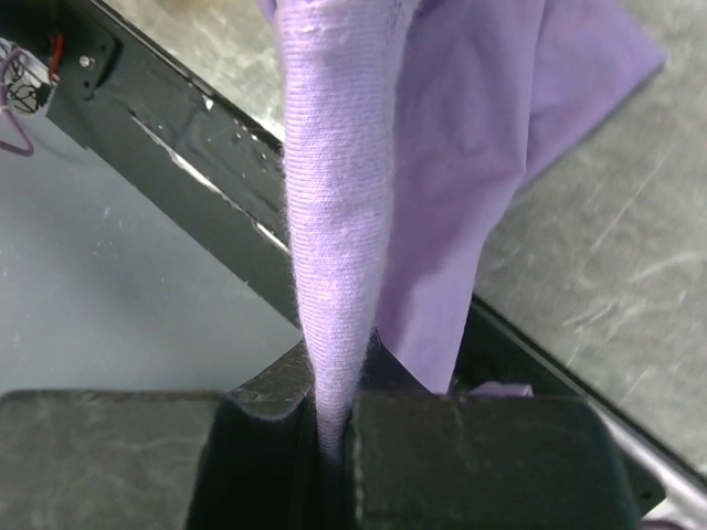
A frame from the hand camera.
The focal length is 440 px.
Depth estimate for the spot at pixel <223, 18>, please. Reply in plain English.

I'd say 38.9 centimetres.

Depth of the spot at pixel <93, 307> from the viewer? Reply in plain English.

Depth: 46.9 centimetres.

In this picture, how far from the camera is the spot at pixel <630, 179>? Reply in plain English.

30.8 centimetres from the camera.

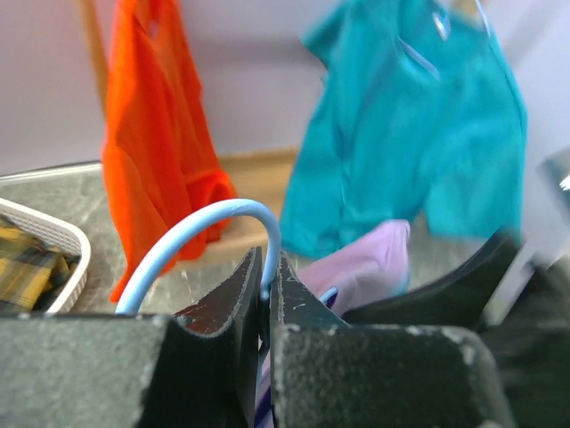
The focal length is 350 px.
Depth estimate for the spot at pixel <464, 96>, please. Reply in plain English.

I'd say 45.9 centimetres.

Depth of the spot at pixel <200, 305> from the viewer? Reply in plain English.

Depth: 8.7 centimetres.

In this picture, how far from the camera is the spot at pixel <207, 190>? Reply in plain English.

55.3 centimetres from the camera.

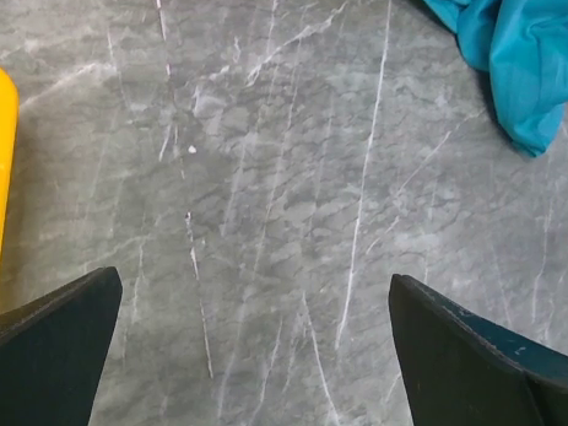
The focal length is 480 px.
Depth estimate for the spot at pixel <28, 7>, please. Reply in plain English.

I'd say 28.3 centimetres.

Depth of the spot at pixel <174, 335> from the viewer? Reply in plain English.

Depth: 29.4 centimetres.

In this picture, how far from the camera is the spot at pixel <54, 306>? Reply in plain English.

10.7 centimetres from the camera.

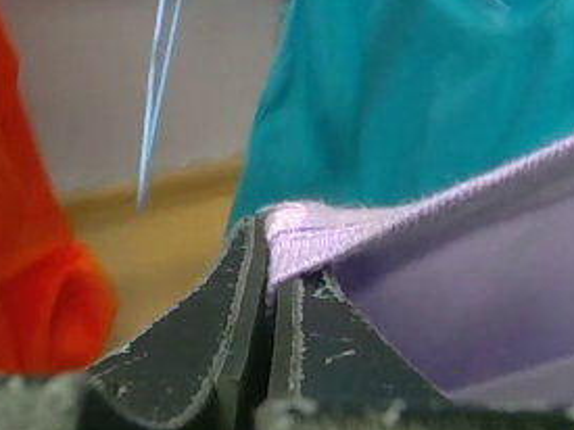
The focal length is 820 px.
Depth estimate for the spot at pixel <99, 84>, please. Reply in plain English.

I'd say 83.2 centimetres.

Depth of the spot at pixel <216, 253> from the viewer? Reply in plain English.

Depth: 84.8 centimetres.

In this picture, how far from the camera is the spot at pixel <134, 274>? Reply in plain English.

81.2 centimetres from the camera.

